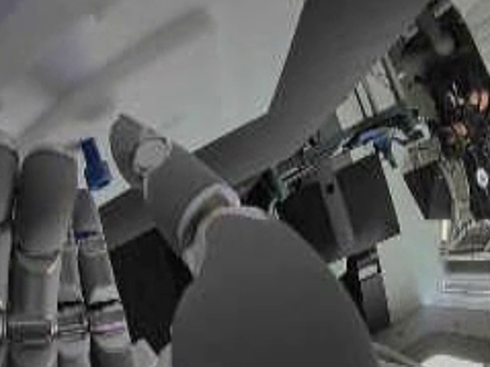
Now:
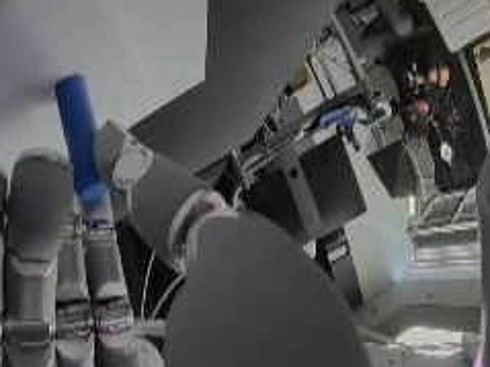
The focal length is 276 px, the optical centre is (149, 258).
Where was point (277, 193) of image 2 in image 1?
[312, 208]
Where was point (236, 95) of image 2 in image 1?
[289, 121]
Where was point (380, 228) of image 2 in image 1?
[412, 250]
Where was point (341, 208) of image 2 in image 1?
[375, 227]
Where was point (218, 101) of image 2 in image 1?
[273, 126]
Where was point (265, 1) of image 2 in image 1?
[329, 52]
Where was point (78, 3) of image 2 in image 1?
[195, 60]
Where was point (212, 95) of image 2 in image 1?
[269, 123]
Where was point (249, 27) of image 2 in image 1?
[311, 71]
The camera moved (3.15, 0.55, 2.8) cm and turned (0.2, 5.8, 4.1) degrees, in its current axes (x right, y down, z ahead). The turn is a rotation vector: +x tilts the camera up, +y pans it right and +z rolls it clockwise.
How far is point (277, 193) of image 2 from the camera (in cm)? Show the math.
Match in image 1: (312, 208)
Lens distortion: too large to triangulate
Depth by eye ≈ 115.7 cm
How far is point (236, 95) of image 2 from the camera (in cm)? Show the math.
Match in image 1: (289, 121)
Lens distortion: too large to triangulate
Depth by eye ≈ 29.5 cm
